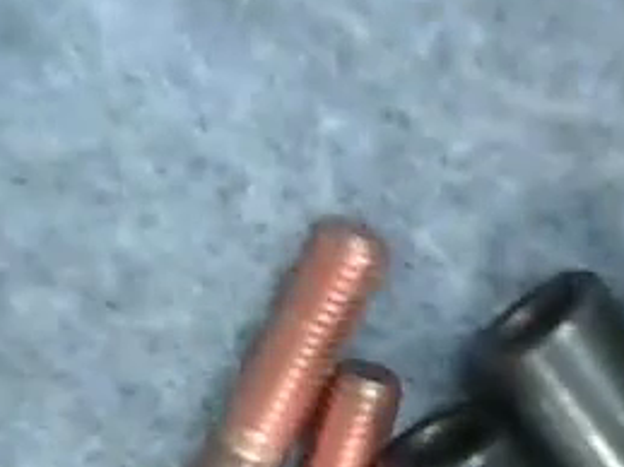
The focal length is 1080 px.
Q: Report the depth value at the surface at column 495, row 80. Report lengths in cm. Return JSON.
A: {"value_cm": 12.3}
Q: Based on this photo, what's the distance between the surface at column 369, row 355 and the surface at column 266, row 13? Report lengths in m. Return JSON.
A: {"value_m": 0.042}
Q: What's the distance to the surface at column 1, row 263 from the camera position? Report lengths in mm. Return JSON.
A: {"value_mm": 140}
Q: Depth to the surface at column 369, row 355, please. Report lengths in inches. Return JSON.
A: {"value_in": 5.3}
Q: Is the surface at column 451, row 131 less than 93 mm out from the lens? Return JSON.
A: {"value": false}
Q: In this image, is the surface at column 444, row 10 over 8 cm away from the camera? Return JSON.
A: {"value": true}
